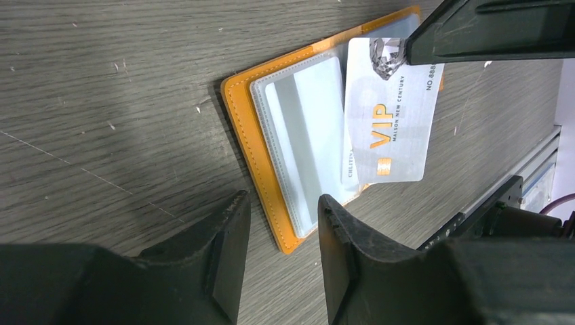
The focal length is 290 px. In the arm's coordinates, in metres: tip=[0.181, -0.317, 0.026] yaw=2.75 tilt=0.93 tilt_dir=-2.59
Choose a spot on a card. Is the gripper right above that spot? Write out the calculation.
Card: pixel (392, 88)
Where the gripper would land: (274, 196)
Error right in the picture ~ 0.066 m
Error up in the picture ~ 0.058 m
Picture right, in the arm's axes = (cos(yaw), sin(yaw)) = (cos(2.75), sin(2.75)) = (-0.924, 0.382)
Picture up, in the arm's axes = (-sin(yaw), cos(yaw)) = (-0.382, -0.924)
Move = error right * picture right + error up * picture up = 0.066 * (-0.924, 0.382) + 0.058 * (-0.382, -0.924) = (-0.083, -0.028) m
New position = tip + move = (0.181, -0.317) + (-0.083, -0.028) = (0.098, -0.345) m
Distance to move = sqrt((-0.083)**2 + (-0.028)**2) = 0.088 m
Lined up (within 0.02 m)? 0.088 >= 0.02, so no
